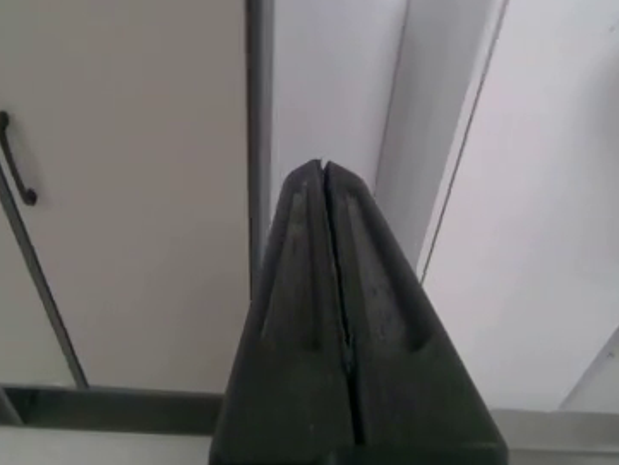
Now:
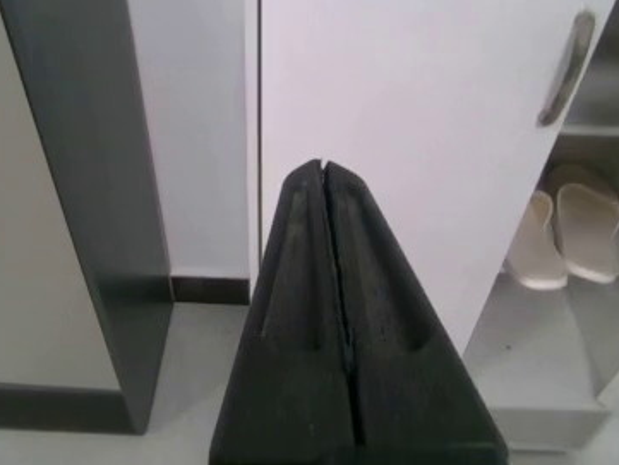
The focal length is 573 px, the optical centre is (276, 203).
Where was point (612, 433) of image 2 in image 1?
out of view
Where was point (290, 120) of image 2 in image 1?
[493, 151]
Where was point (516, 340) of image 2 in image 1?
[618, 347]
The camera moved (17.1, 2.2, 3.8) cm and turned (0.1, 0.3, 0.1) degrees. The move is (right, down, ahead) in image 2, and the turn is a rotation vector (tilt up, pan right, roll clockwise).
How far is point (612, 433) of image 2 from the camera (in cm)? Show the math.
Same point in image 1: out of view, so can't triangulate
Estimated depth ≈ 90.4 cm
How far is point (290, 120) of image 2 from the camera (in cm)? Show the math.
Same point in image 1: (493, 151)
Lens distortion: small
Without the rotation = (493, 151) rotated by (-0.1, -0.3, -0.1) degrees = (489, 152)
Disparity in x = 489 - 290 = 199 px
Pixels from centre = 489 - 276 = 213 px
Depth = (focal length × move right - pixels from centre × move ahead) / disparity = (573 × 17.1 - 213 × 3.8) / 199 = (9798.3 - 809.4) / 199 = 8988.9 / 199 = 45.2 cm
